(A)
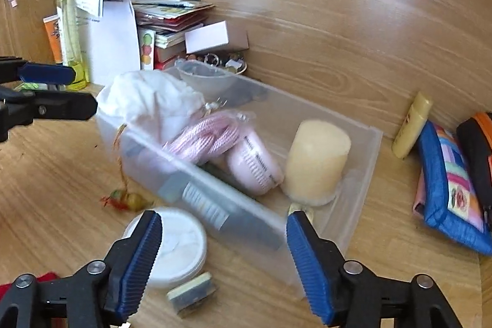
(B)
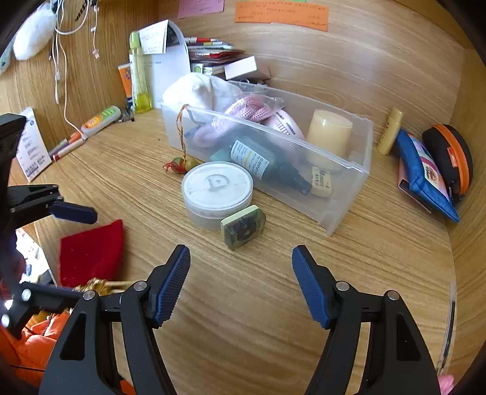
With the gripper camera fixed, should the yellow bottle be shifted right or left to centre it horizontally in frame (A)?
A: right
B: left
B
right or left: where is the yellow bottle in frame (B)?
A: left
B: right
A
